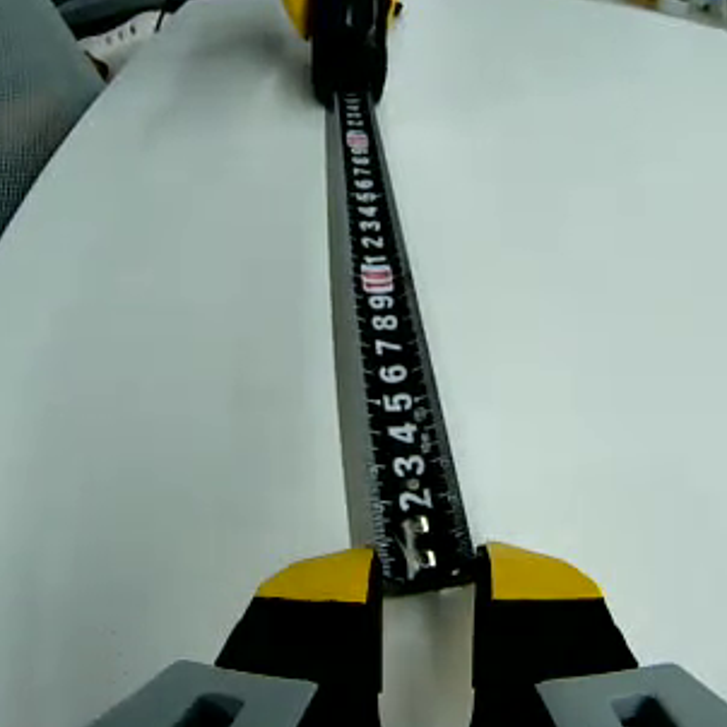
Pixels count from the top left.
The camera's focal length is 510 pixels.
How broad is the tape measure? 0.03 metres
